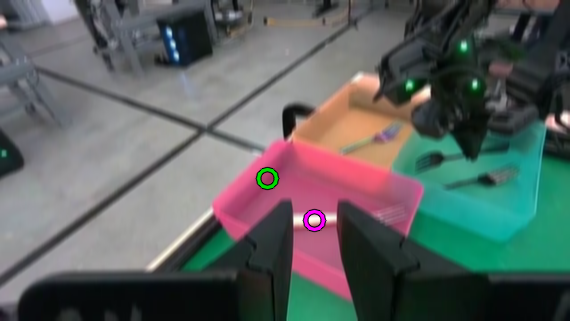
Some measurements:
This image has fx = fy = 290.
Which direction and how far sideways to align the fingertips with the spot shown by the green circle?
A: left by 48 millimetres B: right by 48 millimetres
A
